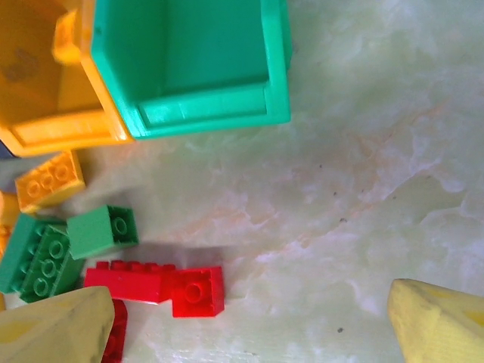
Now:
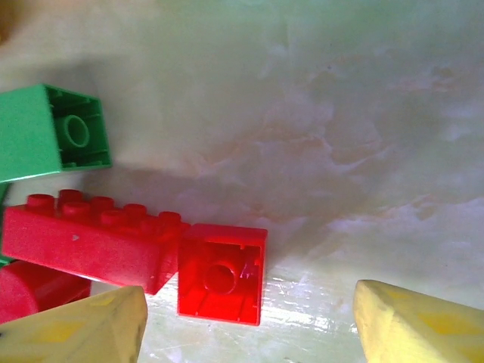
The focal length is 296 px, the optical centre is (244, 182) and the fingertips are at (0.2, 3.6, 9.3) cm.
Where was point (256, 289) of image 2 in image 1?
[211, 295]
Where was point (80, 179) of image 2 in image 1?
[122, 253]
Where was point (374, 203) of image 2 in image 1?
[277, 242]
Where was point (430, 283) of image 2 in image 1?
[318, 285]
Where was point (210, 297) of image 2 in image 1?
[189, 305]
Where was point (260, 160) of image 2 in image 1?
[215, 228]
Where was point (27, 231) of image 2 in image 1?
[95, 278]
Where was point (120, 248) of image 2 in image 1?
[141, 281]
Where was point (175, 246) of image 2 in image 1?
[170, 278]
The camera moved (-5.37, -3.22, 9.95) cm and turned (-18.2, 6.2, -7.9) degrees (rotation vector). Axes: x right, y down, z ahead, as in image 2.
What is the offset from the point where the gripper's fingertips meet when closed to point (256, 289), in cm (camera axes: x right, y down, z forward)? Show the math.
Match in image 1: (211, 295)
Lens distortion: small
Corrected for the turn = (211, 295) rotated by (18.2, -6.2, 7.9) degrees = (173, 190)
Parallax in y = 190 - 289 = -99 px
Pixels from centre = 190 - 182 = 8 px
Depth = (focal length · move down - pixels from centre · move ahead) / parallax = (296 · (-3.22) - 8 · 9.95) / (-99) = (-953.12 - 79.6) / (-99) = -1032.72 / (-99) = 10.4 cm
Right of the camera = (x - centre x) · depth / focal length = (256 - 244) · 10.4 / 296 = 0.4 cm
Down from the camera = (y - centre y) · depth / focal length = (289 - 182) · 10.4 / 296 = 3.8 cm
From the fingertips = (right, down, depth) - fingertips = (0.4, 3.8, 10.4) - (0.2, 3.6, 9.3) = (0.2, 0.2, 1.1) cm
Between the fingers? maybe
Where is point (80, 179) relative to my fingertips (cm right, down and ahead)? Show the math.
Match in image 1: (122, 253)
Lens distortion: small
Corrected for the turn = (122, 253) rotated by (18.2, -6.2, 7.9) degrees = (82, 139)
Parallax in y = 139 - 179 = -40 px
Pixels from centre = 139 - 182 = -43 px
Depth = (focal length · move down - pixels from centre · move ahead) / parallax = (296 · (-3.22) - (-43) · 9.95) / (-40) = (-953.12 - (-427.85)) / (-40) = -525.27 / (-40) = 13.1 cm
Right of the camera = (x - centre x) · depth / focal length = (80 - 244) · 13.1 / 296 = -7.3 cm
Down from the camera = (y - centre y) · depth / focal length = (179 - 182) · 13.1 / 296 = -0.1 cm
From the fingertips = (right, down, depth) - fingertips = (-7.3, -0.1, 13.1) - (0.2, 3.6, 9.3) = (-7.5, -3.7, 3.8) cm
Between the fingers? no
